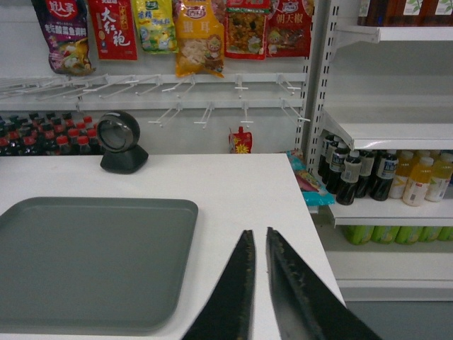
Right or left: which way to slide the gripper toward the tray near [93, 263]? The answer is left.
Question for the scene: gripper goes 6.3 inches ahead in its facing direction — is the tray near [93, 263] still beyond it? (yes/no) yes
